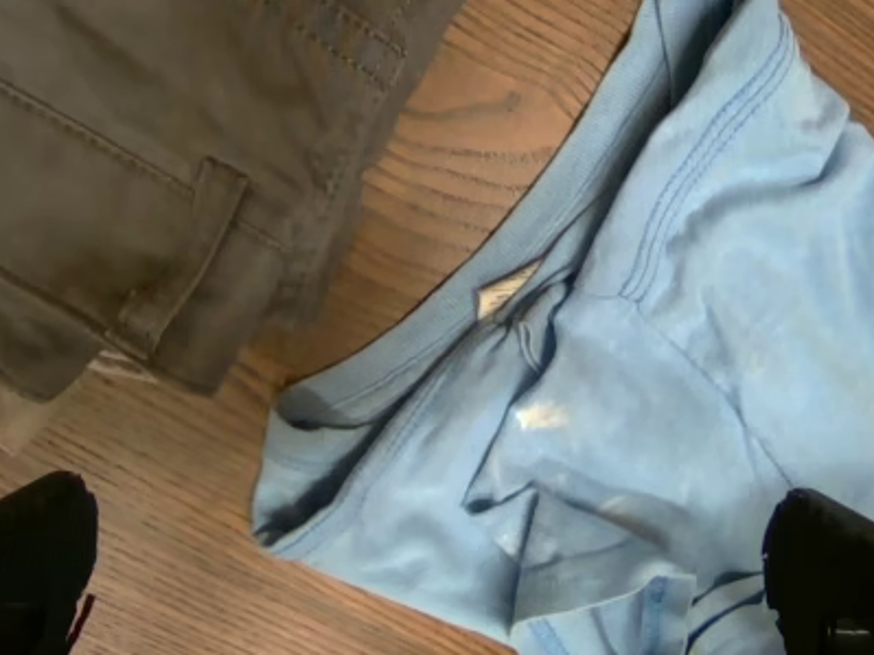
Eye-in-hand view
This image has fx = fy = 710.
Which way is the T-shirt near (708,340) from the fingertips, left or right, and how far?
9.6 centimeters right.
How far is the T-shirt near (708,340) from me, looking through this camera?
24.9 centimeters.
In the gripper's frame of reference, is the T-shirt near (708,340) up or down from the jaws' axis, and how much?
6.2 centimeters down.
